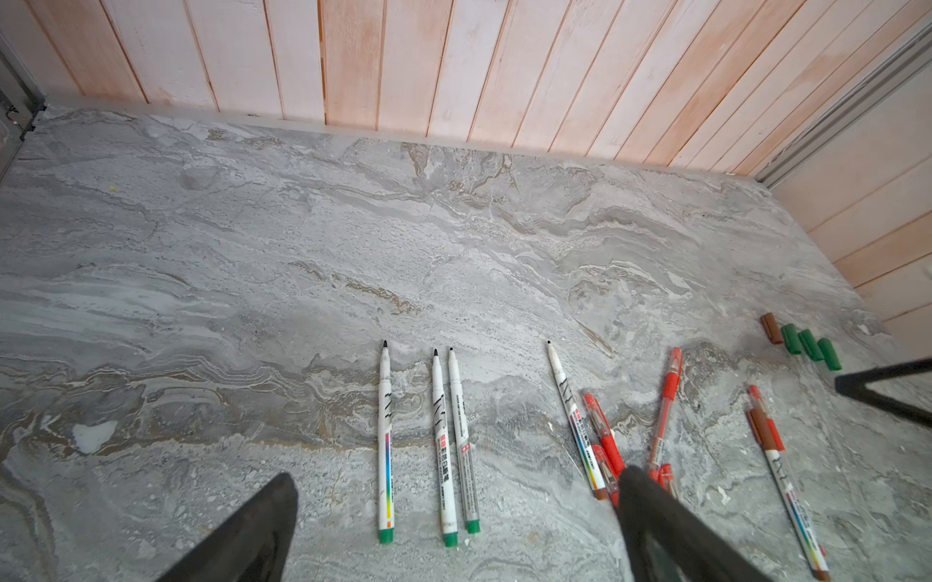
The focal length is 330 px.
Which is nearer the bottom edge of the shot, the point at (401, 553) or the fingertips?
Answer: The point at (401, 553) is nearer the bottom of the shot than the fingertips.
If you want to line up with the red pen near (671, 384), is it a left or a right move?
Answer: From what I can see, right.
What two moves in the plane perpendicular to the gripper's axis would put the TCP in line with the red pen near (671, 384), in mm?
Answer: The gripper should go 220mm to the right and 138mm down.
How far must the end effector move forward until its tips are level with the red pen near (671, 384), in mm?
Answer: Roughly 198mm ahead of the tips.
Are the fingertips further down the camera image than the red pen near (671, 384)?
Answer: Yes.
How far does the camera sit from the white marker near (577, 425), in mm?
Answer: The white marker near (577, 425) sits about 286mm away.
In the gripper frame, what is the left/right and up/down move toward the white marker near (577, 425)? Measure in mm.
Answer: You'd move 105mm to the right and 135mm down.
